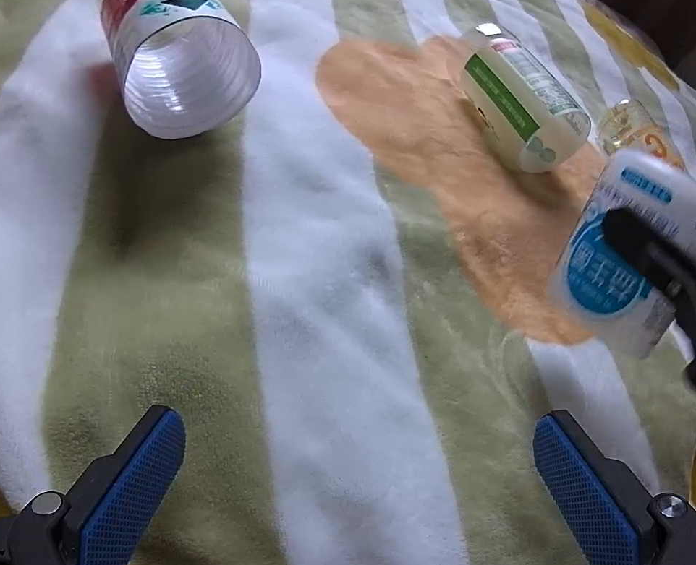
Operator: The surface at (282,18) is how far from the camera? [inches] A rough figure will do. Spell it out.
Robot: eleven inches
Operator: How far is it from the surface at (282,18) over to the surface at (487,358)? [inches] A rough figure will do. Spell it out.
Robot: eleven inches
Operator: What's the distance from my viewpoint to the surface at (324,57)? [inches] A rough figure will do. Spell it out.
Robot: eleven inches
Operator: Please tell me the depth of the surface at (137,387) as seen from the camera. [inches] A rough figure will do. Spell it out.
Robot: five inches
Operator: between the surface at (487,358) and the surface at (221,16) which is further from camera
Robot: the surface at (487,358)
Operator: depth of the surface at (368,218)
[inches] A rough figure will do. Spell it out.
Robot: eight inches
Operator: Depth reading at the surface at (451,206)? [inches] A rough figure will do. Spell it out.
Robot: nine inches
